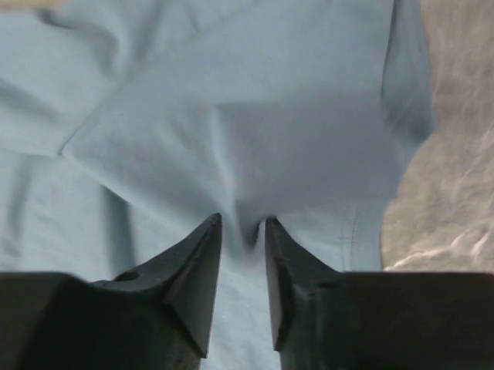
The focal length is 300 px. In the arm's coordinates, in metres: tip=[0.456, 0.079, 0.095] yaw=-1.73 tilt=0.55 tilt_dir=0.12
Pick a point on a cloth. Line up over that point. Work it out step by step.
Cloth: at (155, 115)
Going straight down, the gripper lands at: (262, 177)
Offset right in the picture ~ -0.075 m
Offset up in the picture ~ 0.041 m
Picture right, in the arm's axes = (cos(yaw), sin(yaw)) = (cos(-1.73), sin(-1.73)) = (-0.159, -0.987)
Picture up, in the arm's axes = (-sin(yaw), cos(yaw)) = (0.987, -0.159)
Move = offset right * picture right + offset up * picture up = -0.075 * (-0.159, -0.987) + 0.041 * (0.987, -0.159) = (0.052, 0.068) m
Goal = tip + move = (0.456, 0.079) + (0.052, 0.068) = (0.508, 0.147) m
Length of the move = sqrt(0.052**2 + 0.068**2) = 0.086 m
Lined up already (within 0.02 m)? 0.086 >= 0.02, so no
